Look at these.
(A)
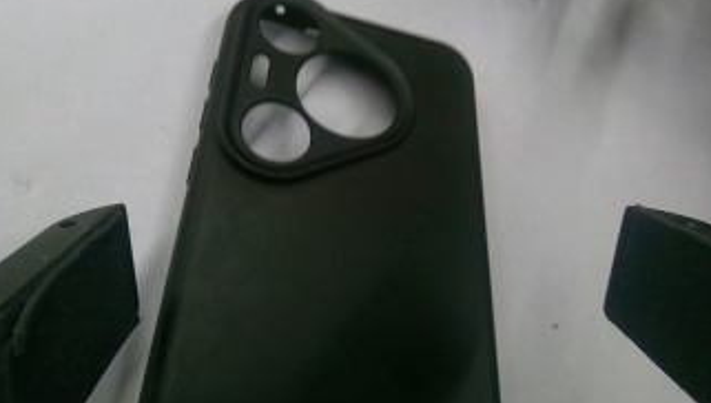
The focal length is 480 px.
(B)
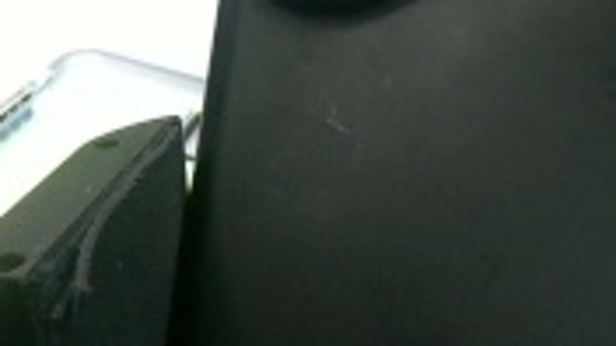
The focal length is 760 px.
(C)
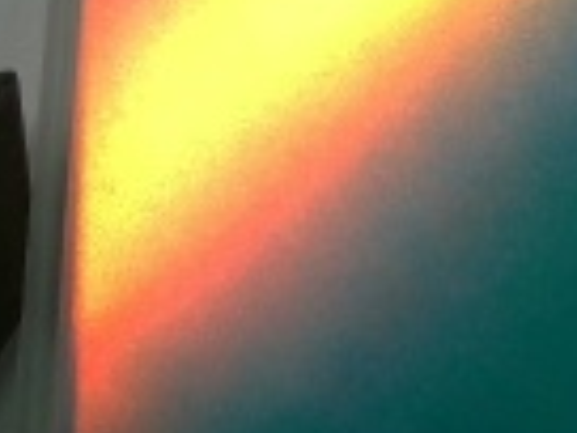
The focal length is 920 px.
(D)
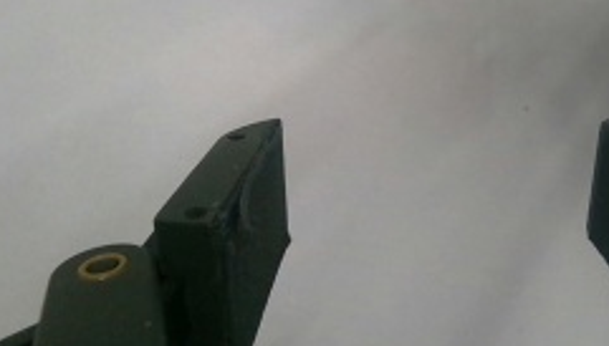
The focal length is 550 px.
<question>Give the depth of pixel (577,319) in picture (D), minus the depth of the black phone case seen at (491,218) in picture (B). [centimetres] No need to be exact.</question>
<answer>12 cm</answer>
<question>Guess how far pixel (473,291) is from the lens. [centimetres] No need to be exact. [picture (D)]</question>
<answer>approx. 19 cm</answer>
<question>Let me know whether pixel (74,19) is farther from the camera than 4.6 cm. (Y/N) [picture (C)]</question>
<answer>Y</answer>
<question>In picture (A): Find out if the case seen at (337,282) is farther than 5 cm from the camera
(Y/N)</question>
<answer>Y</answer>
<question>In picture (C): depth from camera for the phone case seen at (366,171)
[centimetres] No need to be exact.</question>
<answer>approx. 11 cm</answer>
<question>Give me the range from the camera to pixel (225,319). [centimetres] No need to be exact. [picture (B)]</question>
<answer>approx. 8 cm</answer>
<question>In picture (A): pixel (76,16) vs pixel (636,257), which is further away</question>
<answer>pixel (76,16)</answer>
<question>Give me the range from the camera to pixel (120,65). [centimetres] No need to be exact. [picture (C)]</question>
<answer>approx. 11 cm</answer>
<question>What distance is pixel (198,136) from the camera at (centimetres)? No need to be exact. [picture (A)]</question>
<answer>approx. 12 cm</answer>
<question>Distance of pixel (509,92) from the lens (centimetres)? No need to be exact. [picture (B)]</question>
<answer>approx. 8 cm</answer>
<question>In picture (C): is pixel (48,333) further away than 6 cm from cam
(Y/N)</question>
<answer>Y</answer>
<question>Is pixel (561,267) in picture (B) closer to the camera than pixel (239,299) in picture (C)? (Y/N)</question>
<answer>Y</answer>
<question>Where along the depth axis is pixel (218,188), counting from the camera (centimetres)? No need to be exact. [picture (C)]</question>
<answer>approx. 10 cm</answer>
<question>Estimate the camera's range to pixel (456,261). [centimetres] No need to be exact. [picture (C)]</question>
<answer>approx. 10 cm</answer>
